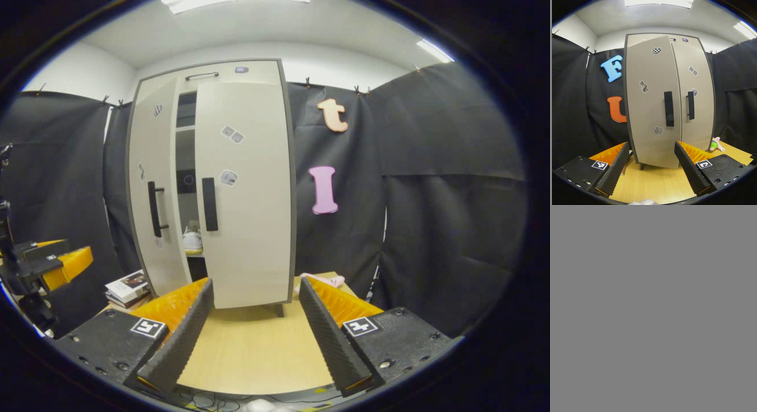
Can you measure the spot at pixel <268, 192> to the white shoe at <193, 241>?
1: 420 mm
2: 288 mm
2: 288 mm
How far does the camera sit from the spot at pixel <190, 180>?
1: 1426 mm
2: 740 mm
2: 740 mm
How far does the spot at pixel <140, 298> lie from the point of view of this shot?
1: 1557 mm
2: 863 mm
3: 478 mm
3: 478 mm
